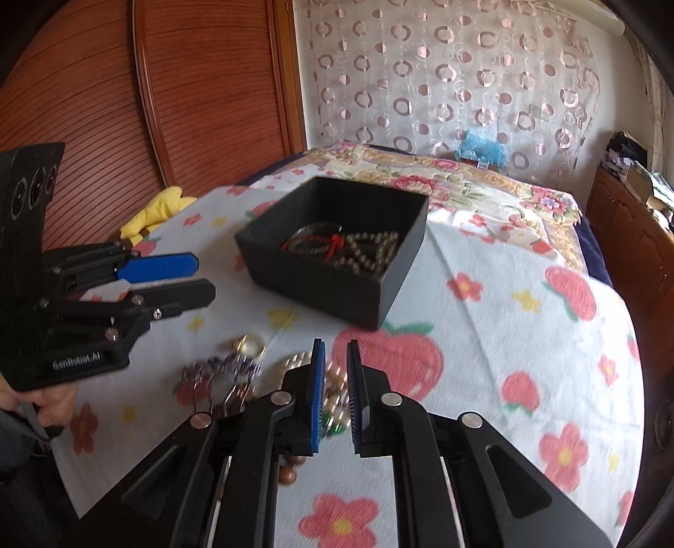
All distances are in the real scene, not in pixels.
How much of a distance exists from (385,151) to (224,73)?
92.2 cm

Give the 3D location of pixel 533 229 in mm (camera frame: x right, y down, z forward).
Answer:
(739, -202, 746)

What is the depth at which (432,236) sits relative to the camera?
26.9 centimetres

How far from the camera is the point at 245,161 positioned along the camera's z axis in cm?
104.9

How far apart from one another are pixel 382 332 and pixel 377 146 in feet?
4.651

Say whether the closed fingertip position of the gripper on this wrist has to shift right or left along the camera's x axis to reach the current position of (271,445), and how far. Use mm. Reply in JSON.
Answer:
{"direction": "left", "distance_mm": 18}

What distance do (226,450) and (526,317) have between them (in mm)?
235

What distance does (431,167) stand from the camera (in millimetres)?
1132

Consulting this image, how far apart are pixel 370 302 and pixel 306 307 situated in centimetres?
6.6

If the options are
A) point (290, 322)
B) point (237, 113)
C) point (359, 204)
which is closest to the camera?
point (290, 322)

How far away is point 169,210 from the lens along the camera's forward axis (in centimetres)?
54.3

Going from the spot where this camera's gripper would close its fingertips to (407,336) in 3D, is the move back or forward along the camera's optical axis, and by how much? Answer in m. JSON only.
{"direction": "forward", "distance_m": 0.057}

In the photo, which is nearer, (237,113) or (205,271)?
(205,271)

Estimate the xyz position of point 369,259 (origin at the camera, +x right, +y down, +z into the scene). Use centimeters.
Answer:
(3.0, -2.2, 23.3)

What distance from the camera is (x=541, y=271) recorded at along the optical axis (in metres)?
0.218

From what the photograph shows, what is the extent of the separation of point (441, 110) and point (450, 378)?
6.619ft

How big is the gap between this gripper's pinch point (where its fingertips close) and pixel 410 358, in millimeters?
69

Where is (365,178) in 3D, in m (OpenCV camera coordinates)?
(0.130, -0.465, 1.075)

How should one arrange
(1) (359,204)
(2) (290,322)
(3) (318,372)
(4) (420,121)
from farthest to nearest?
(4) (420,121)
(1) (359,204)
(2) (290,322)
(3) (318,372)

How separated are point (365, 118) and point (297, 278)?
211.9cm

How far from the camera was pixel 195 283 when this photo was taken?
13.2 centimetres

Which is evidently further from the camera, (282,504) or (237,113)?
(237,113)

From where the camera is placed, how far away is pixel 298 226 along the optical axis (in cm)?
26.8

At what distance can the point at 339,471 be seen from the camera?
12.2cm

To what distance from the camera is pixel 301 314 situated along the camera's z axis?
0.684 feet

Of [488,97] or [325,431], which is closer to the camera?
[325,431]

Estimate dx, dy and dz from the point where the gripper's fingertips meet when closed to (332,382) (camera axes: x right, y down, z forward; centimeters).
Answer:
(-0.3, 2.6, 2.8)
